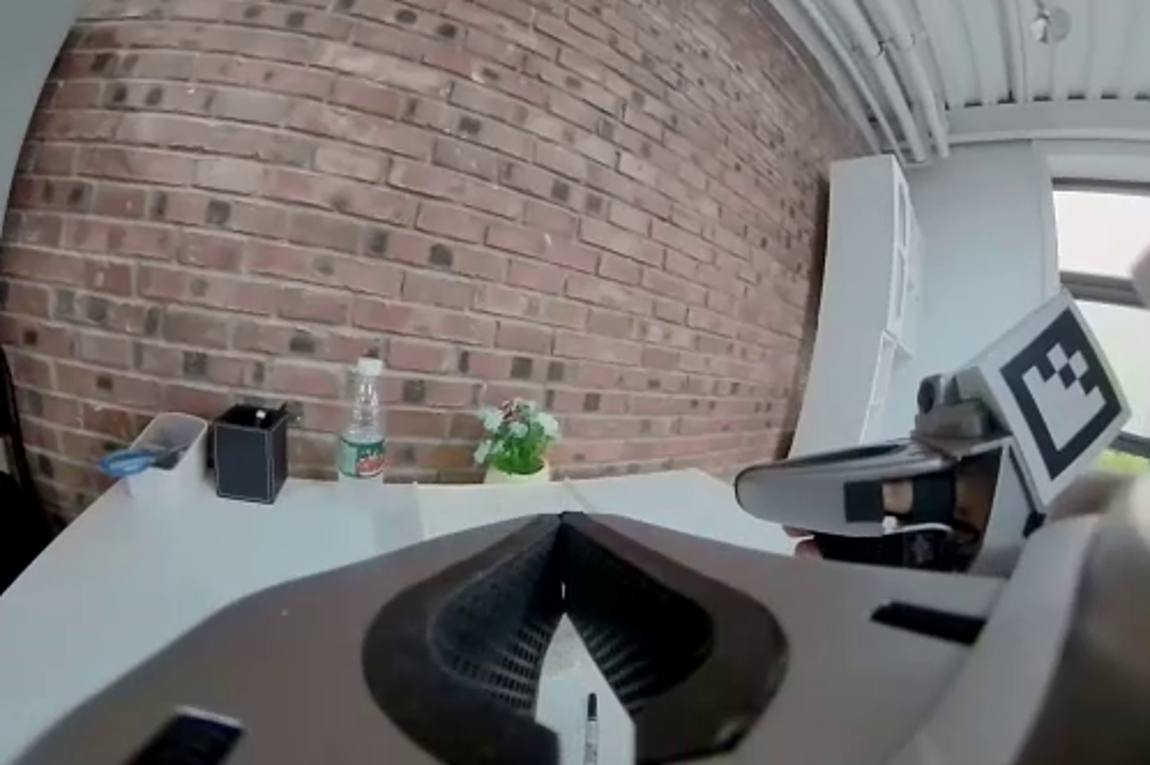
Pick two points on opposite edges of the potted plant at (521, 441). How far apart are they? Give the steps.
True size ≈ 11.6 cm
Endpoints: (482, 441), (554, 441)
Size in pixels = 554 - 482 = 72 px
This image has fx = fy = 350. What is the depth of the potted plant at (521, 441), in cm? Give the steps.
Distance from the camera = focal length × true size / size in pixels = 350 × 11.6 / 72 = 56.4 cm
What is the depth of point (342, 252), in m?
0.492
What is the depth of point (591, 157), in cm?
67.7
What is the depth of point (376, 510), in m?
0.463
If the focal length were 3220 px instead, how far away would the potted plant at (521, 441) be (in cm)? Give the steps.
Distance from the camera = focal length × true size / size in pixels = 3220 × 11.6 / 72 = 518.8 cm
